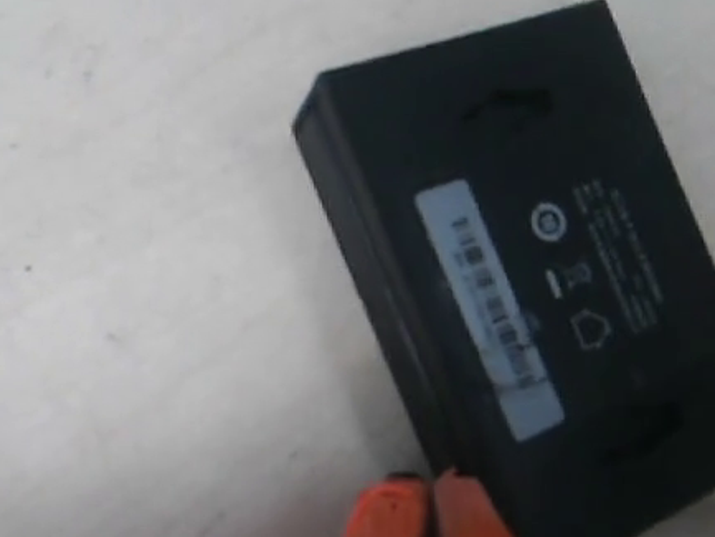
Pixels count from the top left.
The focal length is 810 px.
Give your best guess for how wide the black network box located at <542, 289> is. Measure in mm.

55 mm

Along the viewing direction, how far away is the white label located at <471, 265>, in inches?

4.7 in

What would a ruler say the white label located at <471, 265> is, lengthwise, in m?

0.039 m

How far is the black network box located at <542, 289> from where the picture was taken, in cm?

12.2 cm

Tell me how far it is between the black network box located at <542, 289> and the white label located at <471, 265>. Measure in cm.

1.2 cm

